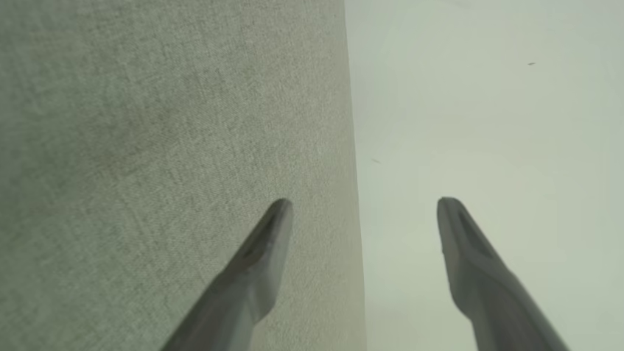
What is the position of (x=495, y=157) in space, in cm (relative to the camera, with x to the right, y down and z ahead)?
(30.7, -3.2, 56.8)

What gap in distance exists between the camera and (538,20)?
50.0 centimetres

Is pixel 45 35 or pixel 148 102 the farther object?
pixel 148 102

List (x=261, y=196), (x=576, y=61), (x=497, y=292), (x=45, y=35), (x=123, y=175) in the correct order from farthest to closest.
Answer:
(x=576, y=61) > (x=261, y=196) > (x=123, y=175) > (x=45, y=35) > (x=497, y=292)

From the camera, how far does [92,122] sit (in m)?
0.123

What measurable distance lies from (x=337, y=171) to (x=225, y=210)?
8.39 inches

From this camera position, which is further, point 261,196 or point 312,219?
point 312,219

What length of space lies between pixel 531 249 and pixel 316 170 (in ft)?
1.546

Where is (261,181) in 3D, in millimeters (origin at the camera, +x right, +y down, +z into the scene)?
(-29, 4, 221)

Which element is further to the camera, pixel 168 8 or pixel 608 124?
pixel 608 124

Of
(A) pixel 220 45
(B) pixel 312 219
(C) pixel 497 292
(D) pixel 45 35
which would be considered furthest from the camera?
(B) pixel 312 219

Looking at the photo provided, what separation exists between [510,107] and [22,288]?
608 millimetres

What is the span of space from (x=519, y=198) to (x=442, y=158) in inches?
5.77

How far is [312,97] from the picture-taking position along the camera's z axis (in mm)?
309

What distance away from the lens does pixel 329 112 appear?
36.0 centimetres

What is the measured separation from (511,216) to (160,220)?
590 millimetres

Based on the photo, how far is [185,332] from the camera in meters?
0.069

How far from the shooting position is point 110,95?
0.128 meters

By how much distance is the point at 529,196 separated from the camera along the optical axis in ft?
1.838

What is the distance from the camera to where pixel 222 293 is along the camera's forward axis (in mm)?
77

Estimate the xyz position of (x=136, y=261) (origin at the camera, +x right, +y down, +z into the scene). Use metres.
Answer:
(-0.065, 0.033, 0.140)

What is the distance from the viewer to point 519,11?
507mm

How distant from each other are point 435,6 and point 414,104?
0.153 metres
